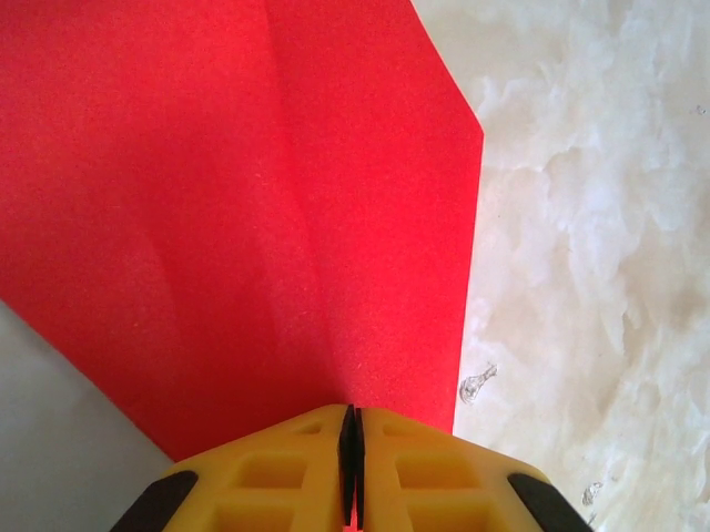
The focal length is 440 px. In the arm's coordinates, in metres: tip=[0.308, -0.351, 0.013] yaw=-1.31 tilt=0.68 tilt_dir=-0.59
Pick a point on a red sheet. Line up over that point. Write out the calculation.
Red sheet: pixel (237, 198)
Spot straight below the gripper: (349, 427)
Offset right in the image ≈ -0.025 m
Offset up in the image ≈ 0.047 m
Image right, in the arm's axes = (cos(yaw), sin(yaw)) = (cos(-1.31), sin(-1.31)) = (0.258, -0.966)
Image up, in the arm's axes = (-sin(yaw), cos(yaw)) = (0.966, 0.258)
Move = offset right · image right + offset up · image up = -0.025 · (0.258, -0.966) + 0.047 · (0.966, 0.258) = (0.039, 0.036) m
Target = tip + move = (0.308, -0.351) + (0.039, 0.036) = (0.347, -0.315) m
Length of the move = √(0.039² + 0.036²) = 0.053 m
Lined up before moving (within 0.02 m)? 0.053 ≥ 0.02, so no
